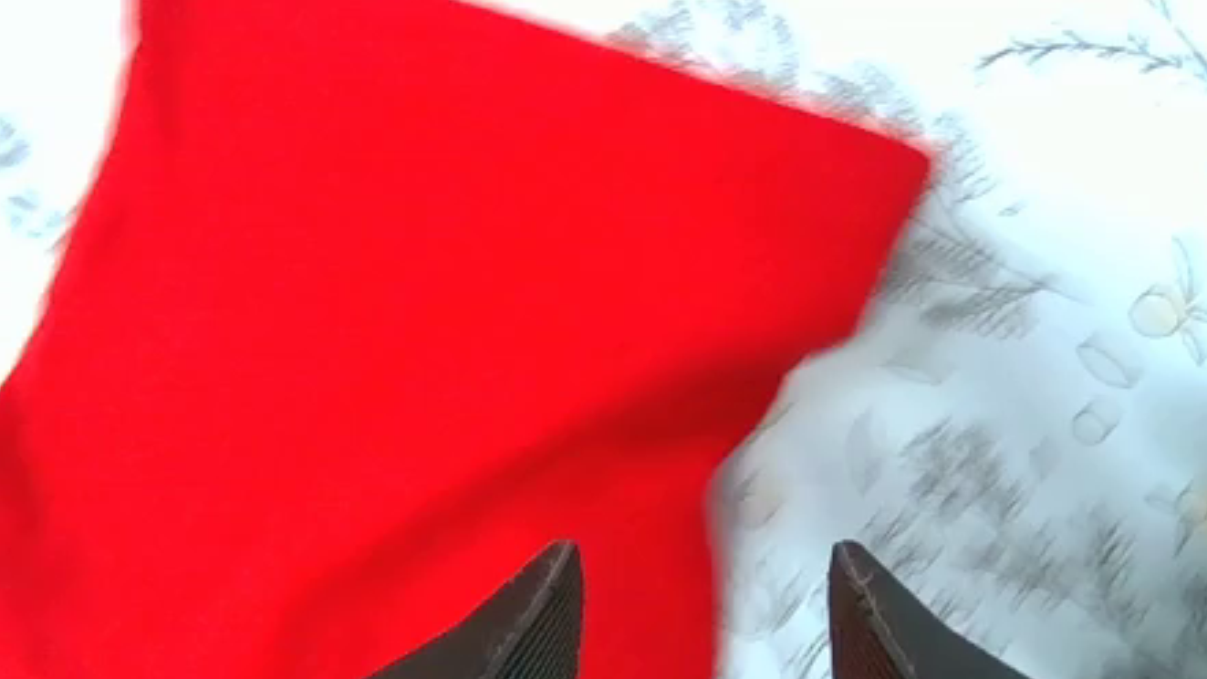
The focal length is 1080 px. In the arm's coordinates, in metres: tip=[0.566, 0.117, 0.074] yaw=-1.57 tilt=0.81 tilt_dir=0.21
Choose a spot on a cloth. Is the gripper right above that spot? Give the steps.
Cloth: pixel (422, 297)
Spot straight below the gripper: (772, 499)
Gap right in the image ≈ -0.071 m
Gap up in the image ≈ 0.039 m
Image right, in the arm's axes = (cos(yaw), sin(yaw)) = (cos(-1.57), sin(-1.57)) = (0.001, -1.000)
Image up, in the arm's axes = (-sin(yaw), cos(yaw)) = (1.000, 0.001)
Move = gap right * image right + gap up * image up = -0.071 * (0.001, -1.000) + 0.039 * (1.000, 0.001) = (0.039, 0.071) m
Goal = tip + move = (0.566, 0.117) + (0.039, 0.071) = (0.605, 0.188) m
Length of the move = sqrt(0.039^2 + 0.071^2) = 0.081 m
Lined up (within 0.02 m)? 0.081 >= 0.02, so no
